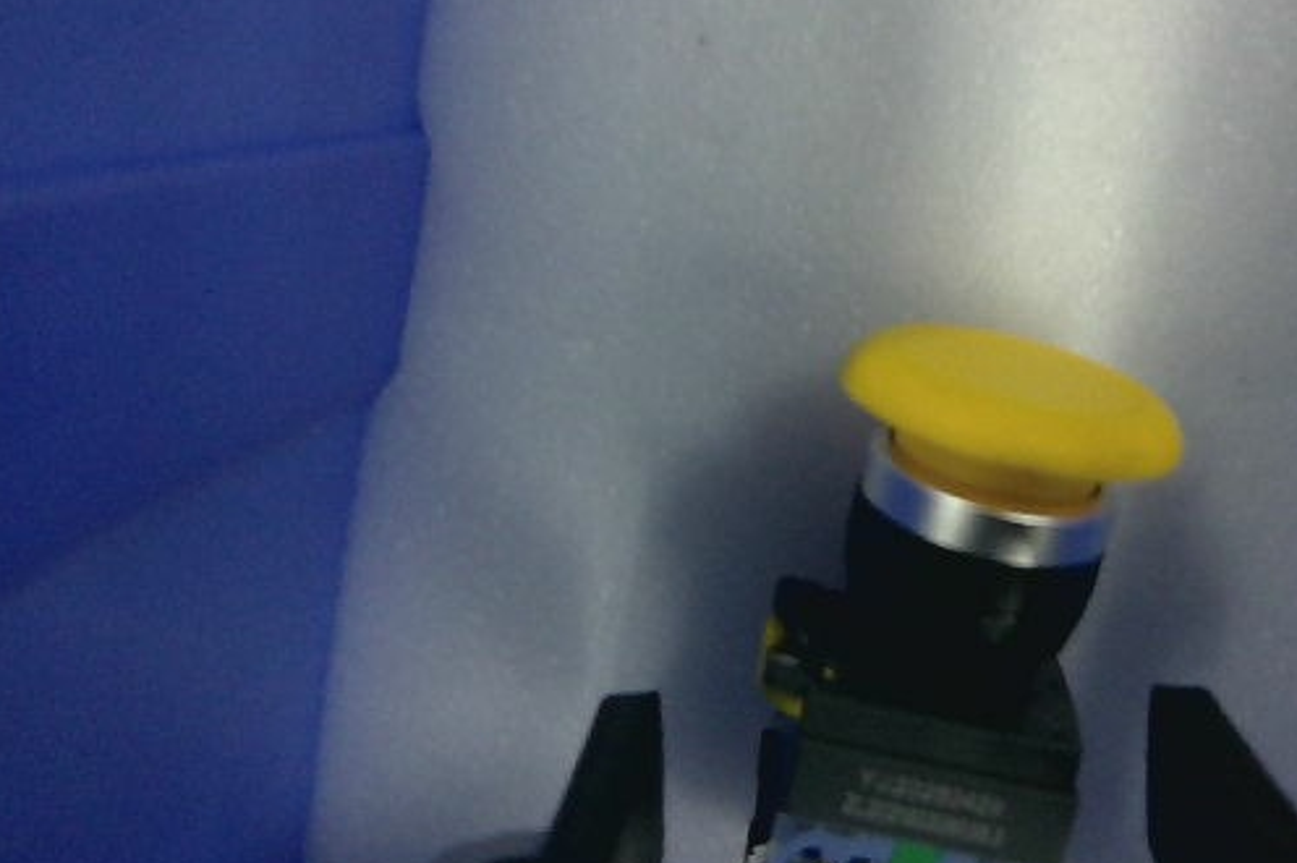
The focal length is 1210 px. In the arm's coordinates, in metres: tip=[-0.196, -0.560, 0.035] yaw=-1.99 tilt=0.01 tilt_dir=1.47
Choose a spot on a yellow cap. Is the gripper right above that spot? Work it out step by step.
Yellow cap: at (1002, 419)
Going straight down, the gripper lands at: (904, 754)
Gap right in the image ≈ 0.010 m
Gap up in the image ≈ 0.049 m
Image right, in the arm's axes = (cos(yaw), sin(yaw)) = (cos(-1.99), sin(-1.99)) = (-0.407, -0.913)
Image up, in the arm's axes = (-sin(yaw), cos(yaw)) = (0.913, -0.407)
Move = gap right · image right + gap up · image up = 0.010 · (-0.407, -0.913) + 0.049 · (0.913, -0.407) = (0.041, -0.029) m
New position = tip + move = (-0.196, -0.560) + (0.041, -0.029) = (-0.155, -0.589) m
Length of the move = √(0.041² + (-0.029)²) = 0.050 m
Lined up (within 0.02 m)? 0.050 ≥ 0.02, so no
